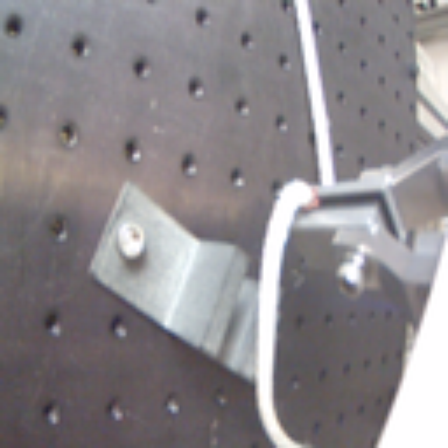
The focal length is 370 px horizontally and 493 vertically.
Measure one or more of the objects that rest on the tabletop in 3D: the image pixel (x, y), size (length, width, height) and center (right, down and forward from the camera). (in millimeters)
1. metal bracket: [197, 292], [59, 29, 28], [-13, 16, 128] mm

